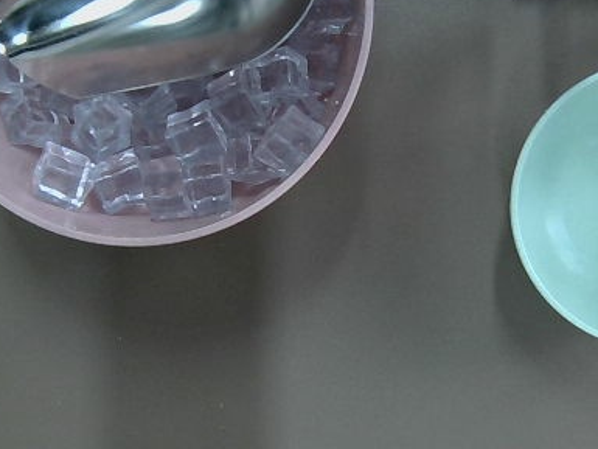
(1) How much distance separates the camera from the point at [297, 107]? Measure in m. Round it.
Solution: 0.34 metres
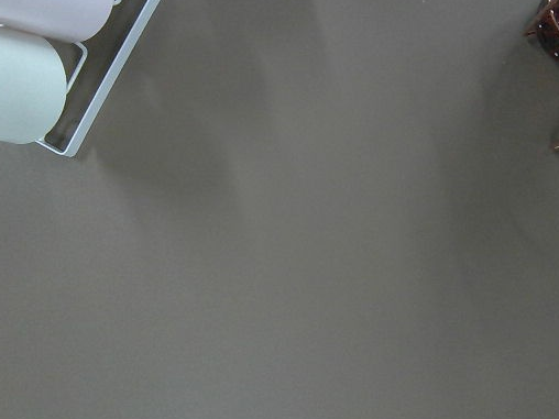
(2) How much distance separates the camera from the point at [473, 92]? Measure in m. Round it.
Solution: 0.39 metres
